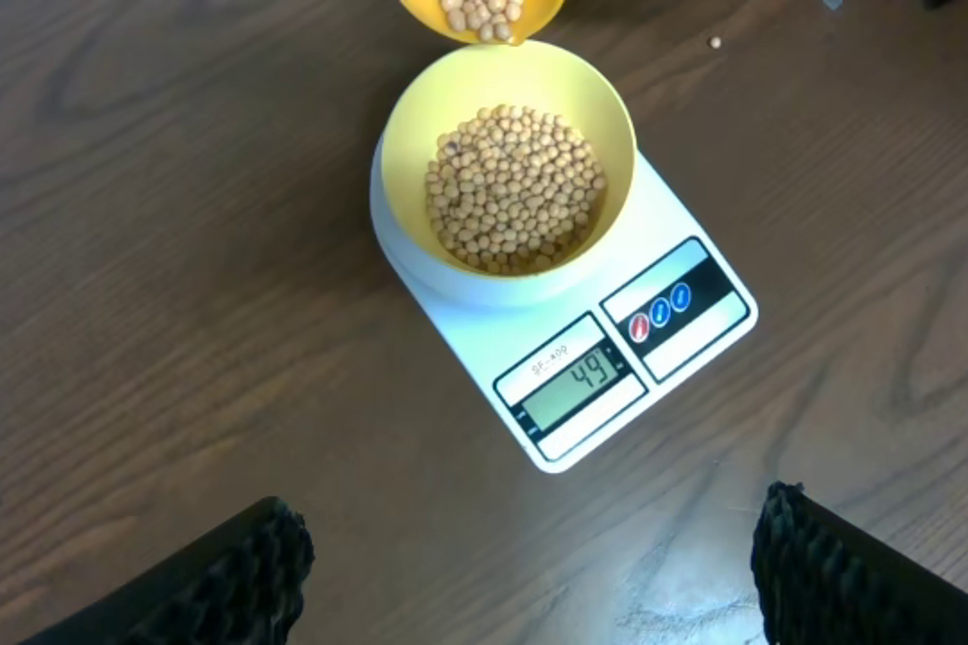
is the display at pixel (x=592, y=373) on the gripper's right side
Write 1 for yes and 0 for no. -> 1
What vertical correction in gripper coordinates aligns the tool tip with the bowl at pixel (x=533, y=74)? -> Up 0.06 meters.
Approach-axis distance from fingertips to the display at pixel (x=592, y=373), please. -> 0.20 meters.
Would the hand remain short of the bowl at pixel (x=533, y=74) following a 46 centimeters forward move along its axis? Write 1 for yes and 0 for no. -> 0
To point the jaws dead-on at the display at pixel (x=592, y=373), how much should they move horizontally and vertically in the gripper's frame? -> Right 0.03 meters; down 0.09 meters.
